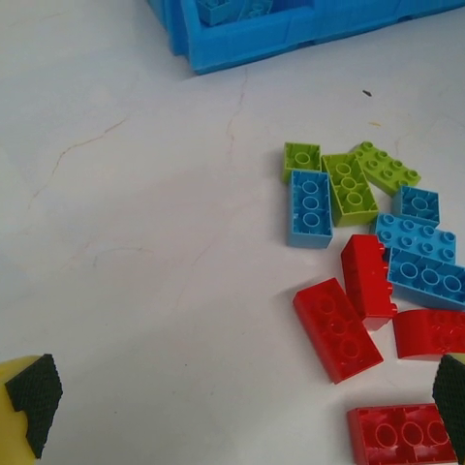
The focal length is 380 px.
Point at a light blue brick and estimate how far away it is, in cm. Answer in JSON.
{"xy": [432, 242], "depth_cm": 29.6}
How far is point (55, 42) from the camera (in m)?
0.43
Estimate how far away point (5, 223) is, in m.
0.31
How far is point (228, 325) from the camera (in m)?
0.27
